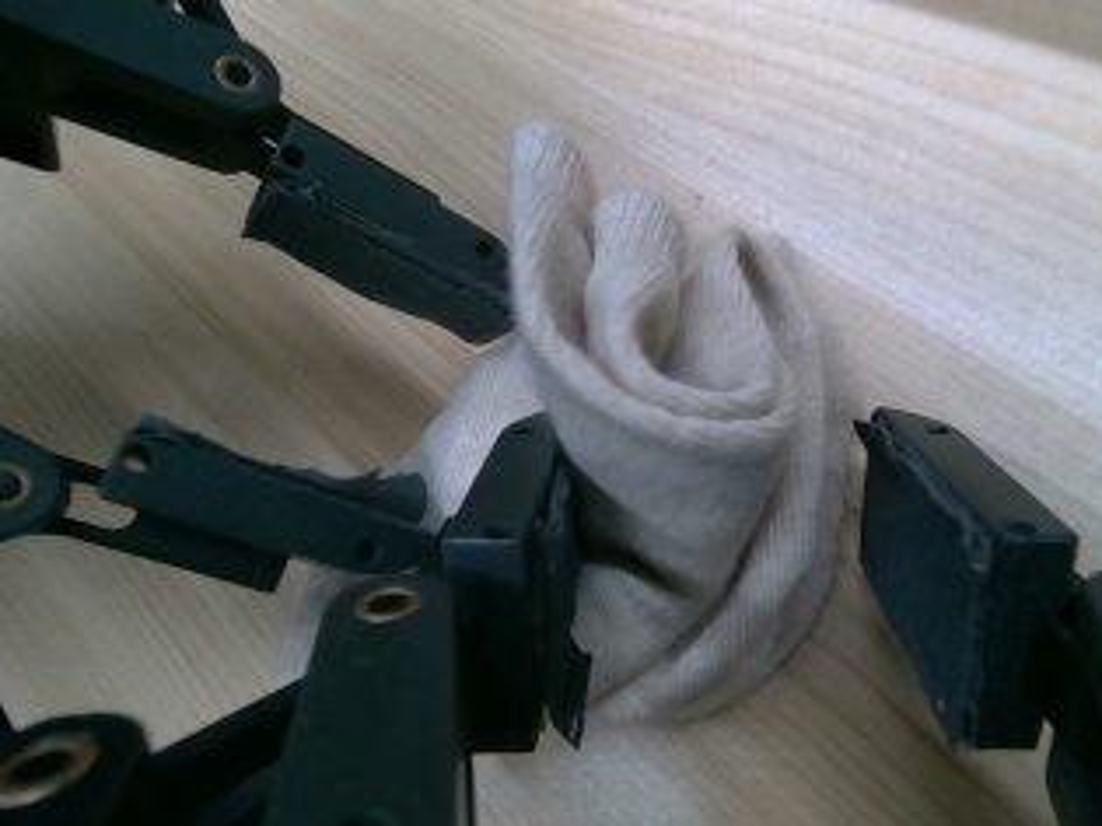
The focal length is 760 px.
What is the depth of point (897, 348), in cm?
11.7
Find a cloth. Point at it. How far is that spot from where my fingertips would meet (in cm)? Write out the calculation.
Where the fingertips would meet: at (716, 464), depth ≈ 11.2 cm
Cloth: at (722, 568), depth ≈ 8.4 cm
Ahead = object depth − fingertip depth = 8.4 − 11.2 = -2.8 cm
Right of the fingertips ≈ -0.2 cm
Down from the fingertips ≈ 1.0 cm
Distance = √(ahead² + right² + down²) = √((-2.8)² + (-0.2)² + 1.0²) = 3.0 cm
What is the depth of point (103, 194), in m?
0.193
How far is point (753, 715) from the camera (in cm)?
10.7
